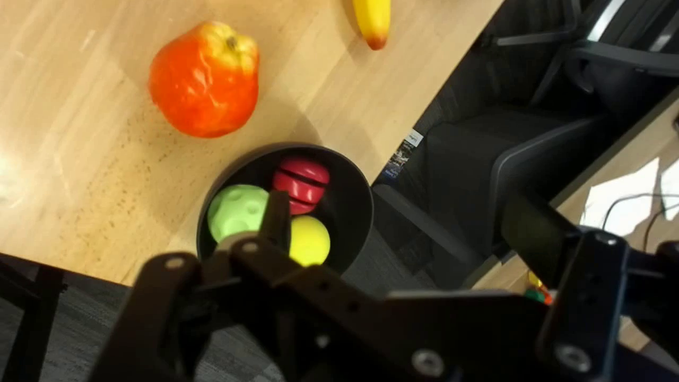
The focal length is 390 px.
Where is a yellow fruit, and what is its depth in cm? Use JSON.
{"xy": [310, 237], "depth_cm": 40.3}
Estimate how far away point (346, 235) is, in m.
0.454
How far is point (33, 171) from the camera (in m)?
0.316
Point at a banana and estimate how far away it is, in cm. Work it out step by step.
Pixel: (378, 33)
Endpoints: (358, 25), (389, 25)
Size in pixels = 389 - 358 = 31 px
True size ~ 2.9 cm
Depth = focal length * true size / size in pixels = 390 * 2.9 / 31 = 36.5 cm
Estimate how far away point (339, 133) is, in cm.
41.4
